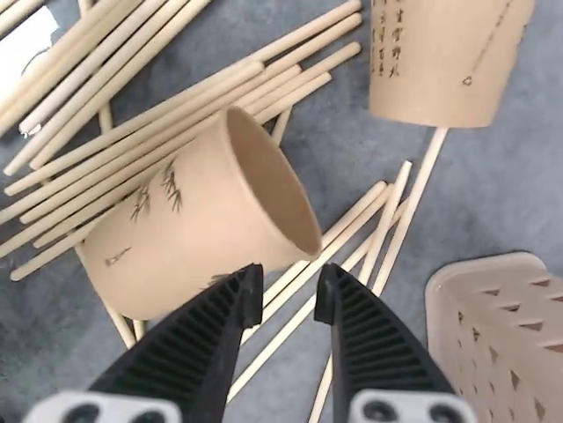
Q: Between the paper cup at column 194, row 221 and the point at column 62, row 352, what's the distance?
A: 0.151 m.
Q: Under 0.2 m from the camera, the paper cup at column 194, row 221? True or false?
A: True.
Q: What depth would a depth sensor at the camera report for the point at column 18, row 229?
A: 0.213 m.
Q: How much farther from the viewer is the point at column 280, row 26 than the point at column 136, row 238?
A: 0.032 m.
Q: If you stretched a string from the point at column 136, row 238 straight to the point at column 18, row 229, how long would it be?
A: 0.096 m.
Q: Is the point at column 310, row 291 or the point at column 179, row 330 the nearer one?
A: The point at column 179, row 330.
Q: depth of the point at column 69, row 368
A: 0.239 m.
Q: How far off is the point at column 310, row 291 from the point at column 179, row 330?
A: 0.146 m.
